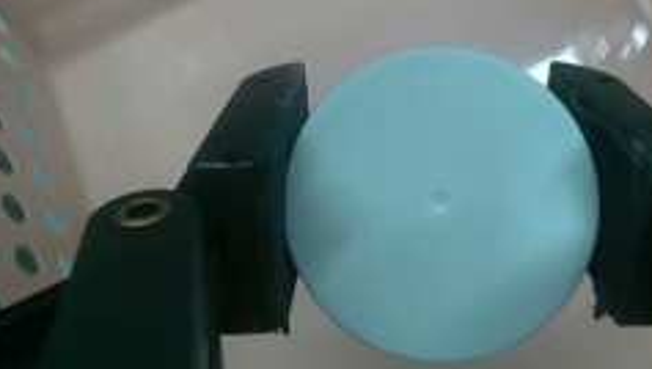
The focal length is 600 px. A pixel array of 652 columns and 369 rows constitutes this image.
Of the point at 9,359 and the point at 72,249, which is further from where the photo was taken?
the point at 72,249

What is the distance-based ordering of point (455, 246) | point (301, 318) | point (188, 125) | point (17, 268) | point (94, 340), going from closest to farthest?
point (94, 340)
point (455, 246)
point (17, 268)
point (301, 318)
point (188, 125)

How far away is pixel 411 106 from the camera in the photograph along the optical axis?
8.3 centimetres

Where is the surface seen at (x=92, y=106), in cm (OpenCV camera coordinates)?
(-7.8, -2.7, 21.1)

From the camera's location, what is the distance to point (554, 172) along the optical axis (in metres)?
0.08

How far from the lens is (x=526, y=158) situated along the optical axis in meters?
0.08

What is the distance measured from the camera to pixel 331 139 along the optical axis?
8.6 centimetres

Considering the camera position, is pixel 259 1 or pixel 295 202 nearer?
pixel 295 202

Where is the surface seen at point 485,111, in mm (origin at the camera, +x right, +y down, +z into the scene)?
(22, -10, 82)

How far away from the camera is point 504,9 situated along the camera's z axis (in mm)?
189

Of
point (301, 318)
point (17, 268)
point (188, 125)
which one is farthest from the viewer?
point (188, 125)

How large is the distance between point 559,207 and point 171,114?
15.2 cm

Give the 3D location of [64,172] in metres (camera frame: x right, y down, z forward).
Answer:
(-0.080, -0.004, 0.195)

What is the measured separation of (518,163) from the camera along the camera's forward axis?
0.260 feet

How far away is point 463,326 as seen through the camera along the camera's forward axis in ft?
0.26

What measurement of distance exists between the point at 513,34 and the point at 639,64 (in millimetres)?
40

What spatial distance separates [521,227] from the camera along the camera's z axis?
0.08 meters

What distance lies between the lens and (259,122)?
88 millimetres

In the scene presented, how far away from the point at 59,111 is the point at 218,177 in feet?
0.50

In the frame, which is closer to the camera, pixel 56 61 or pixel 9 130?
pixel 9 130

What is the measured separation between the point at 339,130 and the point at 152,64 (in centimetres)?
14.3

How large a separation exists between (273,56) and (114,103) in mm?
56

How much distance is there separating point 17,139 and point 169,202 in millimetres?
122
